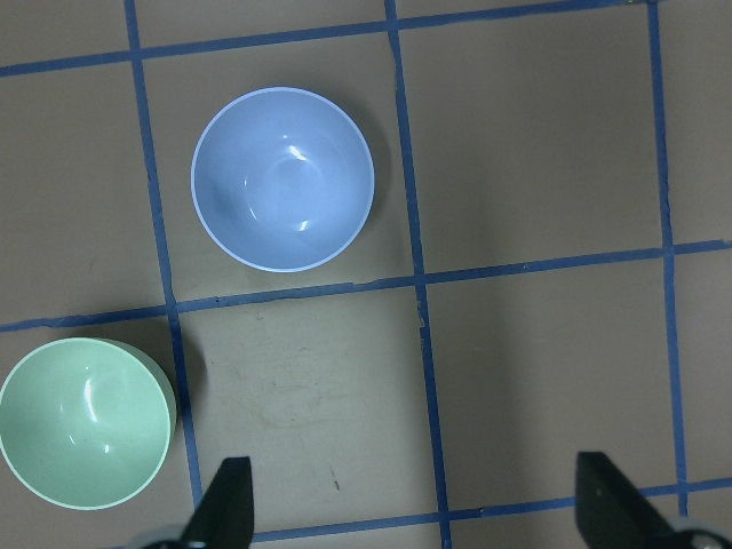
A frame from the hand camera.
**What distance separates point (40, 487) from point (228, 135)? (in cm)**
roughly 34.6cm

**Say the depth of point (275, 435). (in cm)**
roughly 52.4cm

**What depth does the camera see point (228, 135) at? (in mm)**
roughly 450mm

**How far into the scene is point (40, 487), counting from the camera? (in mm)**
roughly 459mm

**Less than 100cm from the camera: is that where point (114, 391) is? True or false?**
true

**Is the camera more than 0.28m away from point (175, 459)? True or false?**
true

